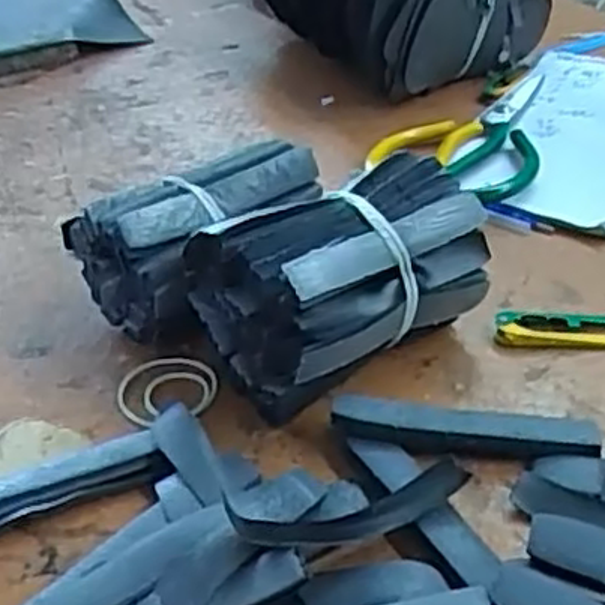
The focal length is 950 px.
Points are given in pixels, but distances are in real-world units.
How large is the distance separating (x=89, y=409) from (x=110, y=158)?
0.813 ft

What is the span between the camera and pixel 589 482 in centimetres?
39.6

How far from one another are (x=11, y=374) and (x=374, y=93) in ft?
1.12

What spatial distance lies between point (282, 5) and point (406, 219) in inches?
15.53

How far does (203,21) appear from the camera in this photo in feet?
2.79

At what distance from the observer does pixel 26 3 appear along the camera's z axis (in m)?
0.84

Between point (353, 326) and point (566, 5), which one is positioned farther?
point (566, 5)

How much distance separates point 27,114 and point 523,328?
16.68 inches

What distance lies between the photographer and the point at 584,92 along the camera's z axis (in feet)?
2.23

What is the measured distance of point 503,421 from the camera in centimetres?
41.6

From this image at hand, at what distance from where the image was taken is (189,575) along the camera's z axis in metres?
0.35

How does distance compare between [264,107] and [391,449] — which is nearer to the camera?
[391,449]

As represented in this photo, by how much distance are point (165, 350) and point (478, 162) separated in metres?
0.25

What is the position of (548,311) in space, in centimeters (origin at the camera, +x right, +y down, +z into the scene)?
(12.7, 0.5, 48.6)

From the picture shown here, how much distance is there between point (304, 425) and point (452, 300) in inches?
3.62

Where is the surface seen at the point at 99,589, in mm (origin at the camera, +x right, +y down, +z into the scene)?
(-72, 103, 353)

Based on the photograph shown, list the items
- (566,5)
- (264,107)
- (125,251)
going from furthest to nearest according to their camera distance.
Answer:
(566,5) > (264,107) > (125,251)

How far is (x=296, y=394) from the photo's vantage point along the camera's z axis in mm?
424

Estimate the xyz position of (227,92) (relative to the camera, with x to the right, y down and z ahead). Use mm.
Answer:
(-58, -163, 731)

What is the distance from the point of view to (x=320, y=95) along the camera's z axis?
0.71 meters

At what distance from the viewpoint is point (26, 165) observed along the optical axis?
64.9cm

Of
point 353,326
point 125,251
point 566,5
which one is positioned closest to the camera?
point 353,326
